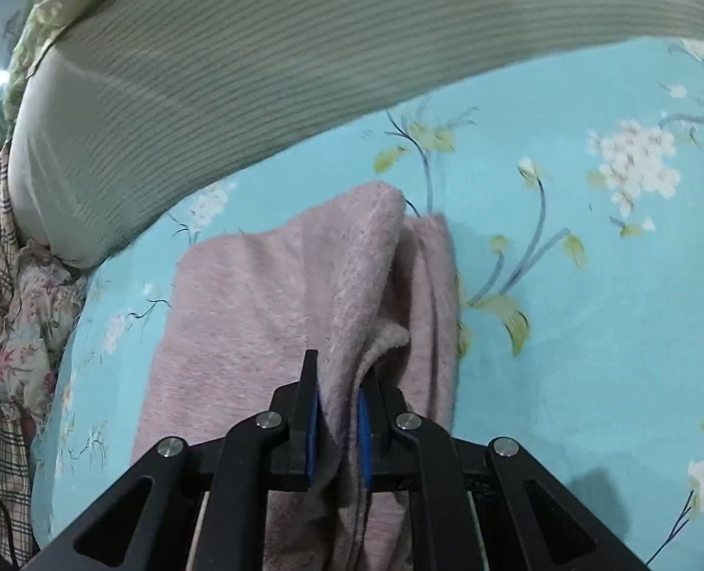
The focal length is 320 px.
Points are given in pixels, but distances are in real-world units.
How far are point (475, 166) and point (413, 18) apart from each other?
5.93 inches

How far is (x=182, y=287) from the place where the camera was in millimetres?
222

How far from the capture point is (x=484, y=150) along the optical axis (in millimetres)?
170

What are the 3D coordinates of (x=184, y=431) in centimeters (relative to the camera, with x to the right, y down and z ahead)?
(-10.0, 9.0, 16.0)

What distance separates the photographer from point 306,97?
25.4 cm

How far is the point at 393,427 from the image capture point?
0.076 m

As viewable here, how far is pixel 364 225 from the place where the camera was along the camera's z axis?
0.374ft

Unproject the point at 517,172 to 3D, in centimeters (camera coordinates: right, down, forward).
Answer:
(9.2, -6.1, 15.1)

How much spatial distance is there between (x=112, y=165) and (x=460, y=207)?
419 millimetres

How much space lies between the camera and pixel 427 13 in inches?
7.27

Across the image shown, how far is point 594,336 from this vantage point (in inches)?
3.97

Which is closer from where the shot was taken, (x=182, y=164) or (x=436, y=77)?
(x=436, y=77)

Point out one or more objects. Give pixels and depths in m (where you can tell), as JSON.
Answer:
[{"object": "striped grey-green bolster", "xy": [287, 55], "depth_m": 0.223}, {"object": "floral cloth", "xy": [35, 330]}]

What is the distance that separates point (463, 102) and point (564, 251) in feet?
0.474

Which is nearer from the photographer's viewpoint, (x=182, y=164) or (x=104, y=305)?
(x=182, y=164)

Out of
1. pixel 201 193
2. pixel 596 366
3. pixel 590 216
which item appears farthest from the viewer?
pixel 201 193

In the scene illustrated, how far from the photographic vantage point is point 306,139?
28.4cm

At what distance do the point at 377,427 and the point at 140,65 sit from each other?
368mm
